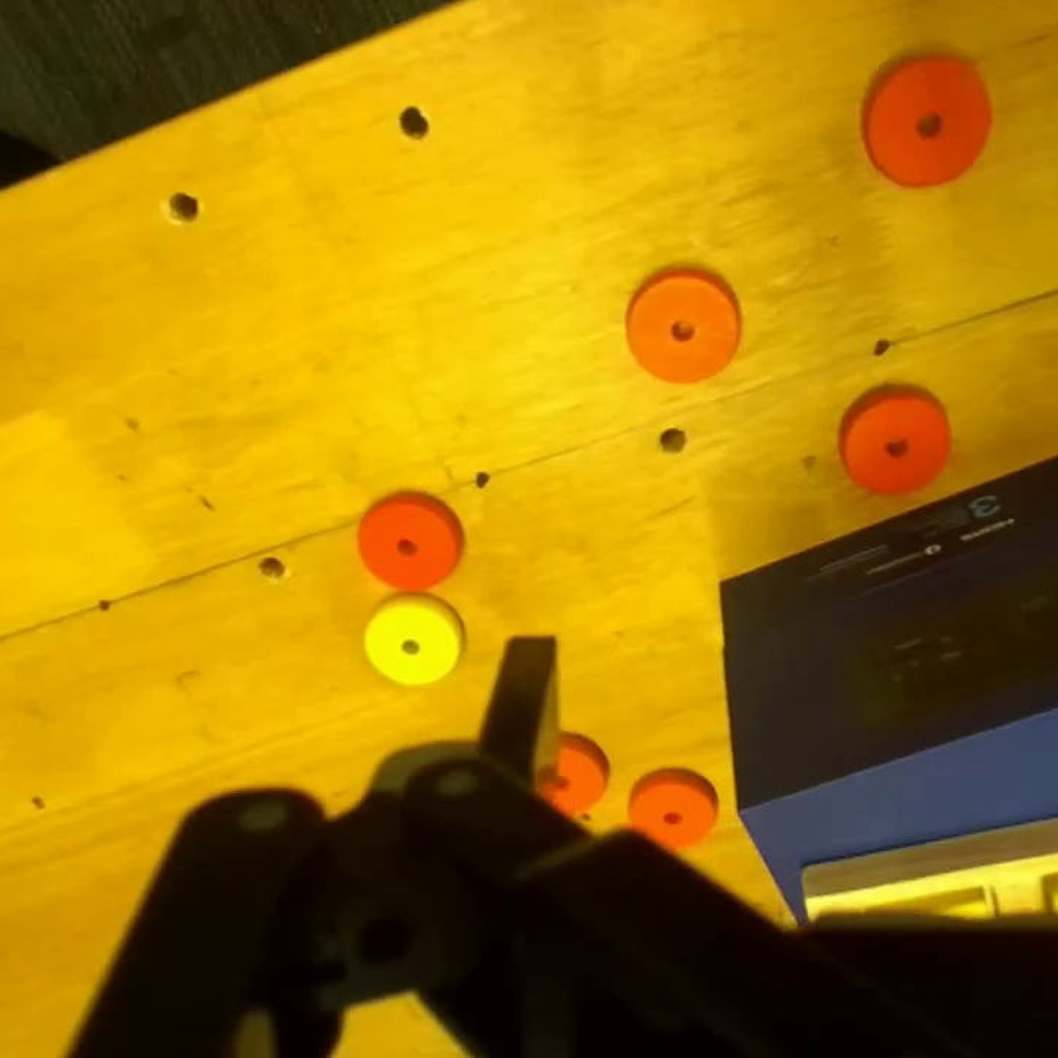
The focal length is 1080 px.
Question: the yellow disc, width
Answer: 3.7 centimetres.

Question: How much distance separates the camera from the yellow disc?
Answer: 40.5 centimetres.

